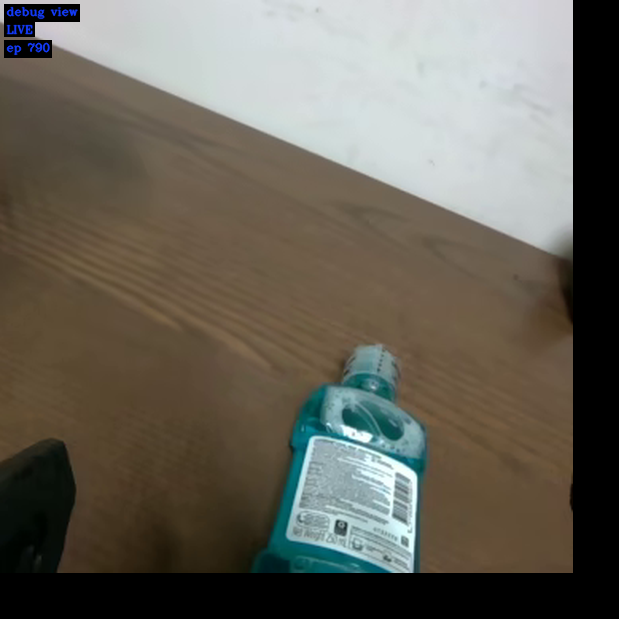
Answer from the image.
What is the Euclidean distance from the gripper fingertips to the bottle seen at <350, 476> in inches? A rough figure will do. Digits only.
6
